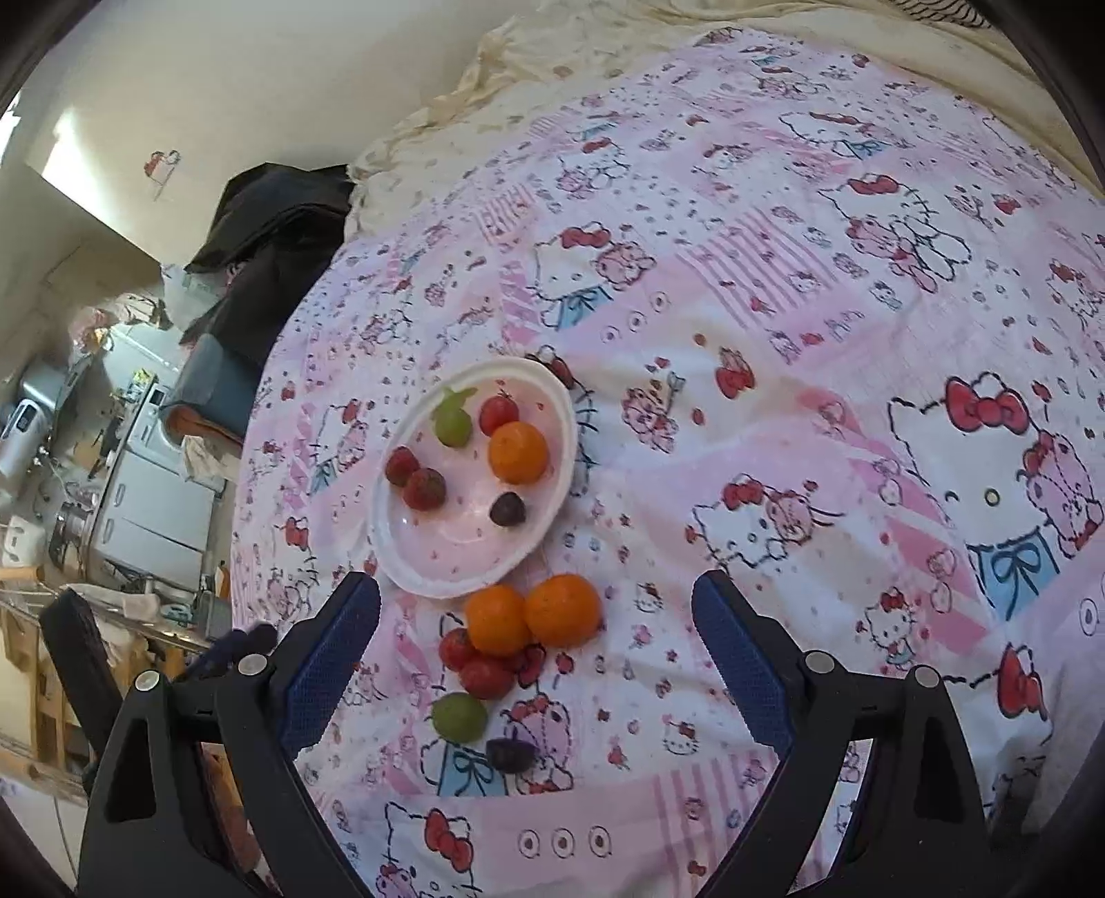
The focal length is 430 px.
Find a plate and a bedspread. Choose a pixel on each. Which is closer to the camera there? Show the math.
Plate: at (447, 553), depth ≈ 32.0 cm
Bedspread: at (815, 294), depth ≈ 20.9 cm
Depths: 20.9 < 32.0
Answer: bedspread
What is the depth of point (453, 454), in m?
0.36
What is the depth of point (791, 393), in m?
0.21
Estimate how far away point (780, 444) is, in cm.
20.2
